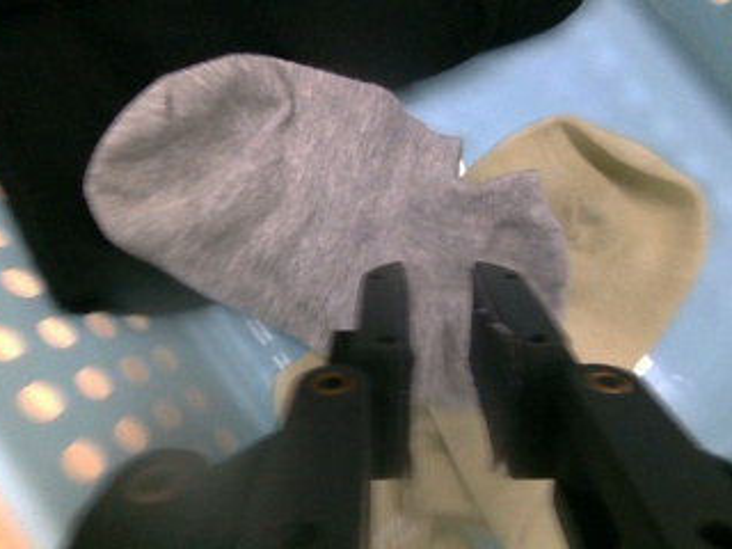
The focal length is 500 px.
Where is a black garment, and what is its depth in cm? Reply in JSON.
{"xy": [26, 172], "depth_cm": 13.9}
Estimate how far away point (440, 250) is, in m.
0.14
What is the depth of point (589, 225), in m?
0.16
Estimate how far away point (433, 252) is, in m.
0.14
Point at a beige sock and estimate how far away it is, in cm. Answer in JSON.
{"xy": [609, 229], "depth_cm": 15.4}
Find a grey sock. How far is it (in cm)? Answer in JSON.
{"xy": [289, 195], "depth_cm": 15.8}
